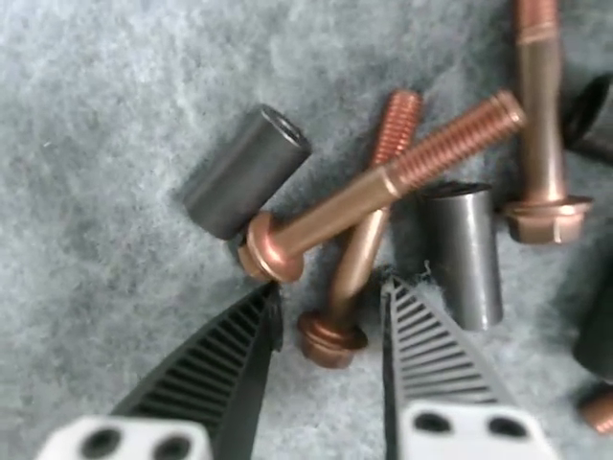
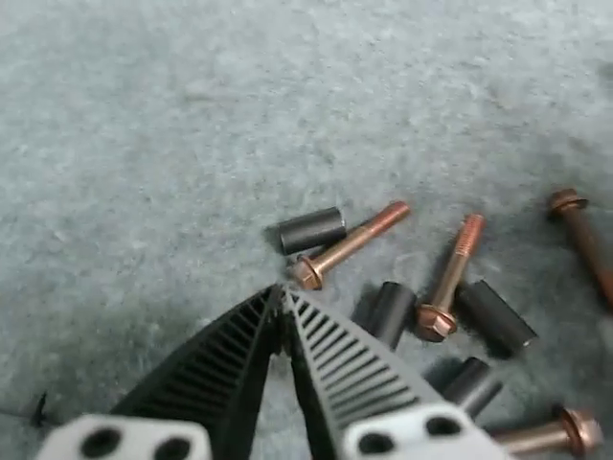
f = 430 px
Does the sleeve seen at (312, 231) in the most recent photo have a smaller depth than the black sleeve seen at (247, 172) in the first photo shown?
no
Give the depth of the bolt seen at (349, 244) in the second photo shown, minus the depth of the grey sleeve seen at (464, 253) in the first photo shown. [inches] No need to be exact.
5 inches
